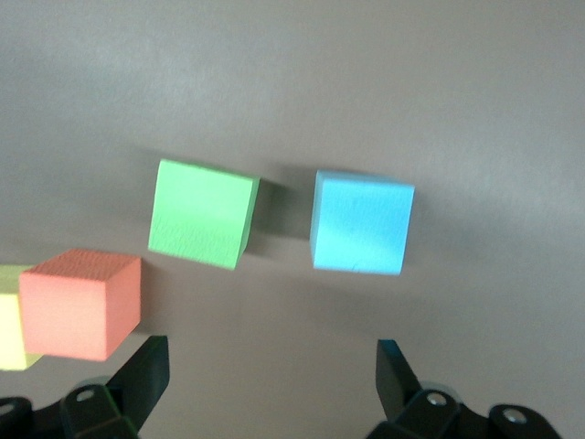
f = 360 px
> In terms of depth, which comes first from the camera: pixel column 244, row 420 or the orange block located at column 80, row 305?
That's the orange block located at column 80, row 305.
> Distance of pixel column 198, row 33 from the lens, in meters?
Depth: 0.260 m.
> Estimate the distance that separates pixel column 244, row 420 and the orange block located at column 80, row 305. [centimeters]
They're about 18.9 cm apart.
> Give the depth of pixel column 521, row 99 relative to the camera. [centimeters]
27.0 cm, roughly.
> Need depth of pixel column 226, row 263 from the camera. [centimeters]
The depth is 23.9 cm.
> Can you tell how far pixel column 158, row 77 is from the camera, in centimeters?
Estimated at 26.7 cm.
